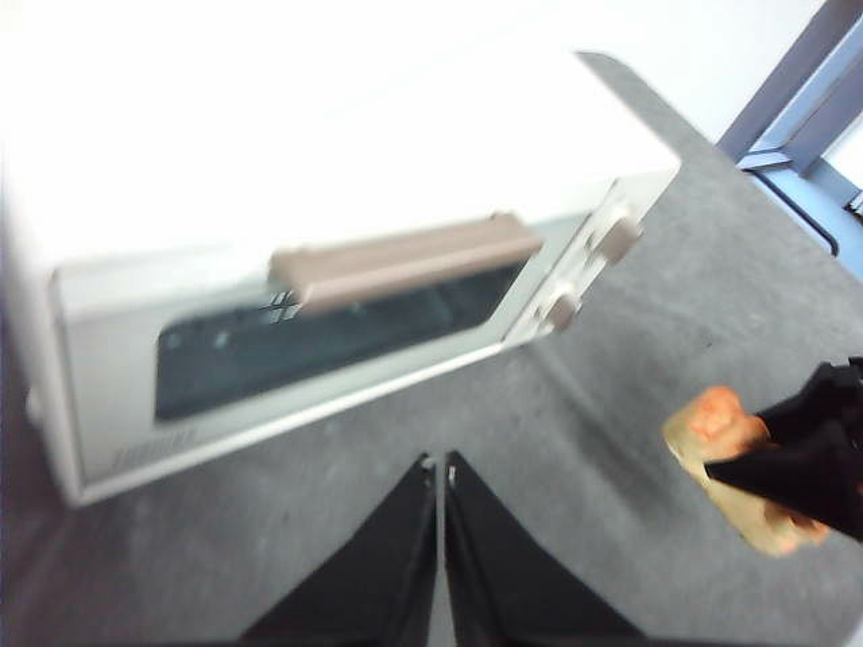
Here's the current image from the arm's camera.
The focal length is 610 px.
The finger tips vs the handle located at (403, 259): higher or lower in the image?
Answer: lower
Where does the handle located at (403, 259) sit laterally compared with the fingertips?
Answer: left: 1.6 centimeters
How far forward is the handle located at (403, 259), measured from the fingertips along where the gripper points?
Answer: 14.5 centimeters
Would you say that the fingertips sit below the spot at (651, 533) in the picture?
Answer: no
